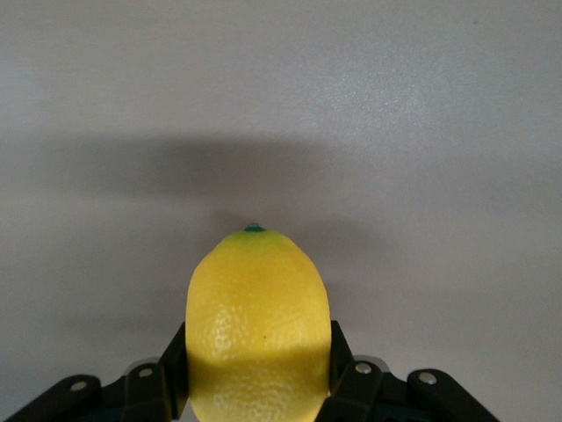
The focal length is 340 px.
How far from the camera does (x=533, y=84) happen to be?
163 mm

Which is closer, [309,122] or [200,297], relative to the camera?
[200,297]

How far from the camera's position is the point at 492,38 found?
0.521ft

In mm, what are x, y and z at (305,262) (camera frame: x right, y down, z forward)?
(9, 20, 139)

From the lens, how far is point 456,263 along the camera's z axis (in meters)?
0.185

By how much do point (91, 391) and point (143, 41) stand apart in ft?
0.490

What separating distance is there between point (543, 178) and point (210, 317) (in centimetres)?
17.8

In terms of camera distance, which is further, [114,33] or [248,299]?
[114,33]

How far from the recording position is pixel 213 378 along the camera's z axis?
0.380 ft

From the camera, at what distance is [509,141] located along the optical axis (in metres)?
0.170

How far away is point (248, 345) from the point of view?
11.3 cm

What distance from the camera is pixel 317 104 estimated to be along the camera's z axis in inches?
6.59

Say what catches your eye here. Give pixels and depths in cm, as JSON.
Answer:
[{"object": "lemon", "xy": [257, 325], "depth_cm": 11.5}]

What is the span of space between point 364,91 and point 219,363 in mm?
136

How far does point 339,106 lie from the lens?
16.7cm

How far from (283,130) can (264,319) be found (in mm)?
95

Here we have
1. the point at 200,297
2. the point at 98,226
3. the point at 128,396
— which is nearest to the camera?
the point at 128,396

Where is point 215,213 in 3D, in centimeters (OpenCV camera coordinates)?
(-3.6, 0.0, 18.1)
